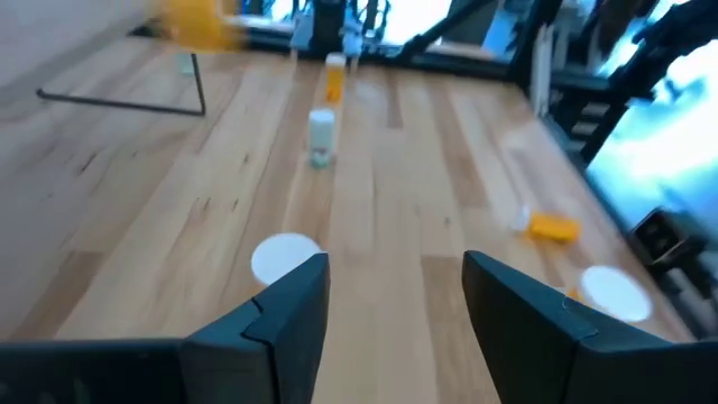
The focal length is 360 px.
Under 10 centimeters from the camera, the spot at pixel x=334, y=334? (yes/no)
no
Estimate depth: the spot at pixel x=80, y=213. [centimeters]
That's 33 centimeters.
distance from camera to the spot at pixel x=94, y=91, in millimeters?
Approximately 481 millimeters.
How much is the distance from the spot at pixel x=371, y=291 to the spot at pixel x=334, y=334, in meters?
About 0.05 meters.
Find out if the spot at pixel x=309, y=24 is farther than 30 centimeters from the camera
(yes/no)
yes
